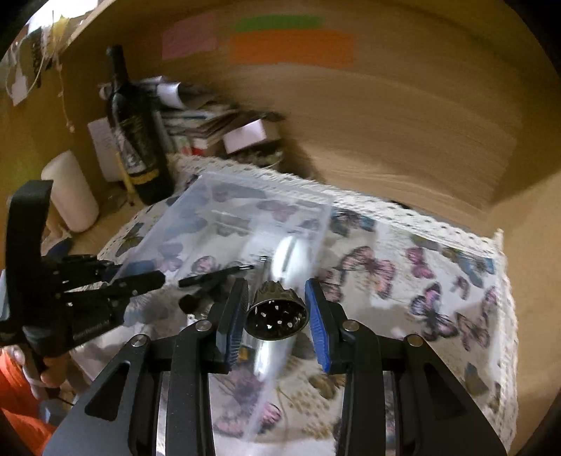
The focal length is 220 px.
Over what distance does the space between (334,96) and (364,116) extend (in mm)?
56

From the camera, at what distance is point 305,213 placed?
0.28 meters

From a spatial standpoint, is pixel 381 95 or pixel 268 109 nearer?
pixel 381 95

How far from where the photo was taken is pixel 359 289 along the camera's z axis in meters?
0.22

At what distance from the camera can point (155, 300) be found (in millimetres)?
209

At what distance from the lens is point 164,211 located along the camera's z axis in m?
0.30

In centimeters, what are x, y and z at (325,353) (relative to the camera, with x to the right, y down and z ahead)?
(1.8, 4.3, 6.7)

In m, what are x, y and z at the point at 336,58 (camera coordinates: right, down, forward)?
(0.088, -0.253, 0.230)

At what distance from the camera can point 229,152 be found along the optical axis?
33.0 cm

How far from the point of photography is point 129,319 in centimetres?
18.9

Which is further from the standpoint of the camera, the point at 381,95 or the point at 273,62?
the point at 273,62

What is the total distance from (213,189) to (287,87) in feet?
0.68

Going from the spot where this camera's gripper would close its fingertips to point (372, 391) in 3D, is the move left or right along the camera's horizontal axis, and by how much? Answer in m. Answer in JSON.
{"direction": "right", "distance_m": 0.027}

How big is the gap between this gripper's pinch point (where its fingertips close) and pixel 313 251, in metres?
0.09

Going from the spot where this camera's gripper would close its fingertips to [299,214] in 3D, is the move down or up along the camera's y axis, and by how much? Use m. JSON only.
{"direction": "up", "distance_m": 0.061}

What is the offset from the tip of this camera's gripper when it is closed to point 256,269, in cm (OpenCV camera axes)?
(-2.2, 0.5, 11.2)

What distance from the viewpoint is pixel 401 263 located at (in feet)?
0.80

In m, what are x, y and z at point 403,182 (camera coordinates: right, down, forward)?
(0.224, -0.087, 0.322)

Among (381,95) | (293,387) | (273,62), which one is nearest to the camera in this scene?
(293,387)

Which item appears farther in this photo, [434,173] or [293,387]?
[434,173]

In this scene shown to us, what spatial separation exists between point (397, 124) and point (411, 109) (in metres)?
0.04

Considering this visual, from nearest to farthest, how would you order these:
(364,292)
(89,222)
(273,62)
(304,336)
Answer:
(304,336), (364,292), (273,62), (89,222)

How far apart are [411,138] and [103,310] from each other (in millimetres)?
419

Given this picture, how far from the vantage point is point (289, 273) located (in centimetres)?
19.8

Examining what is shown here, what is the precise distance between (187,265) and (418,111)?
1.270 feet

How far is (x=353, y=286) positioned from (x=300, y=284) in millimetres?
72

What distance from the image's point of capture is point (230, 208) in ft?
1.00
